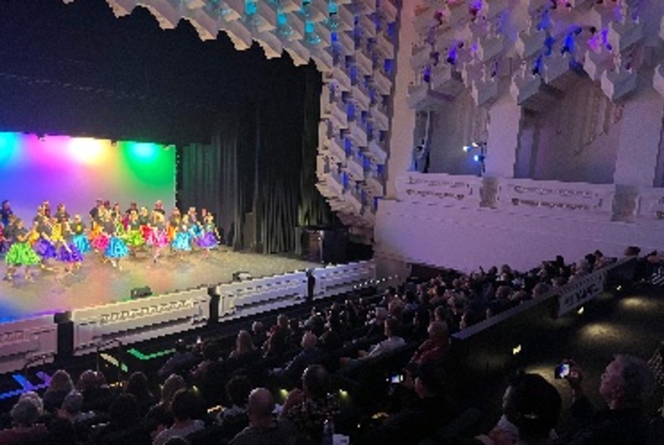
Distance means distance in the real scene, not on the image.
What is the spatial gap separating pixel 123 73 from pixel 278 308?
569 cm

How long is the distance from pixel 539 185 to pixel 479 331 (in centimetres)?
795

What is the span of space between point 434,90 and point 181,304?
8.28 metres

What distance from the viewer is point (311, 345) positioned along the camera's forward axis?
17.1ft

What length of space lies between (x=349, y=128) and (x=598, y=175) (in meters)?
6.22

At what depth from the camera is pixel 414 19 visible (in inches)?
546

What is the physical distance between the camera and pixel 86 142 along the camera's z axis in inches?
518

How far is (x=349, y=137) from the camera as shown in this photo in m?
14.7

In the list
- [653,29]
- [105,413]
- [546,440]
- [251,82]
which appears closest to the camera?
[546,440]

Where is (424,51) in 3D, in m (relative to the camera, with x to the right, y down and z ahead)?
(2.34, -4.33, 13.61)

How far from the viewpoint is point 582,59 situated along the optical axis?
436 inches

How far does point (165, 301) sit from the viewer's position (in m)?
9.38

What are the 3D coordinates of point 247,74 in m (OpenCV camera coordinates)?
(-2.07, -3.64, 13.20)

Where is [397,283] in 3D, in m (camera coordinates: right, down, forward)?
(1.78, 1.67, 14.60)

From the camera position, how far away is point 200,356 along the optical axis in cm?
619

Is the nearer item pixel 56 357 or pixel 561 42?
pixel 56 357

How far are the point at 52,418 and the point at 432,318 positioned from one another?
3.87 metres

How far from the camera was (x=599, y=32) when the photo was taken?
11.0 m

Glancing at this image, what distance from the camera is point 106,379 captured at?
760 centimetres

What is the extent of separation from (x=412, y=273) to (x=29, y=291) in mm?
9084

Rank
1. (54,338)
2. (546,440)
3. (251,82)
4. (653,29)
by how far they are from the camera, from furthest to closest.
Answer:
(251,82)
(653,29)
(54,338)
(546,440)

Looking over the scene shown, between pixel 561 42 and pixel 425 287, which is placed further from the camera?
pixel 561 42
